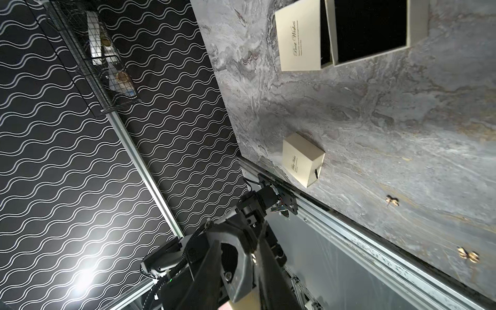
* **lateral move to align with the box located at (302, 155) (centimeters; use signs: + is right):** 12
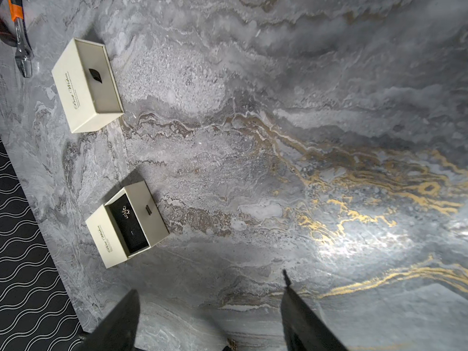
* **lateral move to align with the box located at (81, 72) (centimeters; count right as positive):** -15
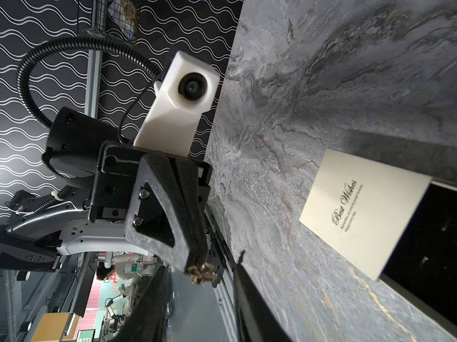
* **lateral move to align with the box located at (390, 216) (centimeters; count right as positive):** 13
